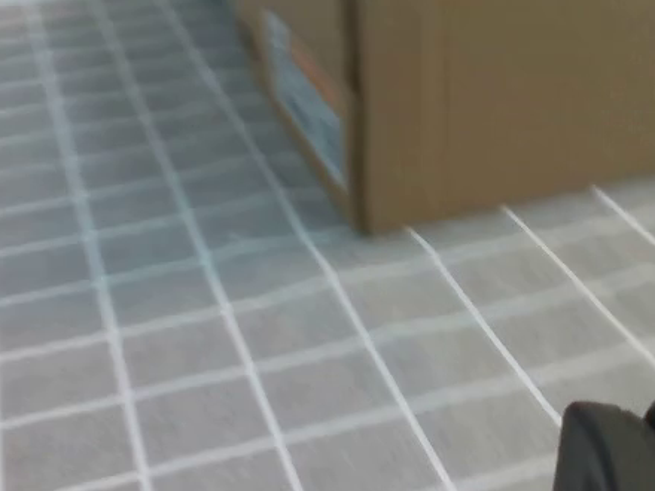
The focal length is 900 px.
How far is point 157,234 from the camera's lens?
432 mm

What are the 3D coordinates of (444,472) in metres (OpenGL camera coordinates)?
(0.040, -0.077, -0.305)

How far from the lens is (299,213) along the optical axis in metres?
0.44

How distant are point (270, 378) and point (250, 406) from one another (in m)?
0.02

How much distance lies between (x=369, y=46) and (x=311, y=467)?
6.63 inches

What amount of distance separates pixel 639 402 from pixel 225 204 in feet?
0.71

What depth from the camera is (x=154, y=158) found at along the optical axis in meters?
0.50

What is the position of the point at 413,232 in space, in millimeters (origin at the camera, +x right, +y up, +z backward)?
(40, 6, -425)

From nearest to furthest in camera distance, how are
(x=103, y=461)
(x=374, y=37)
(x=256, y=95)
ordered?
(x=103, y=461) < (x=374, y=37) < (x=256, y=95)

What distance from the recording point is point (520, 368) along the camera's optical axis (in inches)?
13.66

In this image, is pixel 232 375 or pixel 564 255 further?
pixel 564 255

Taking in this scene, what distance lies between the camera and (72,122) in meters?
0.54

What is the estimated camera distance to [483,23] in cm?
37.8

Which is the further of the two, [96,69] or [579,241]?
[96,69]

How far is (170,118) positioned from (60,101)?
7.8 cm

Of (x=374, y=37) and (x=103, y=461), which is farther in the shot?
(x=374, y=37)

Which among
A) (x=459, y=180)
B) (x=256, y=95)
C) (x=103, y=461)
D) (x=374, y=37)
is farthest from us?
(x=256, y=95)

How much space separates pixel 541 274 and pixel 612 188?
82mm

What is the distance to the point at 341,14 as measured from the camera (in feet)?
1.20

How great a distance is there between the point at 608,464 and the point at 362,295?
0.29m

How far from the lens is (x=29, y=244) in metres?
0.43

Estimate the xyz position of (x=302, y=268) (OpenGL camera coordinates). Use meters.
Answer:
(-0.011, -0.010, -0.405)

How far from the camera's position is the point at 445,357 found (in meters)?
0.35
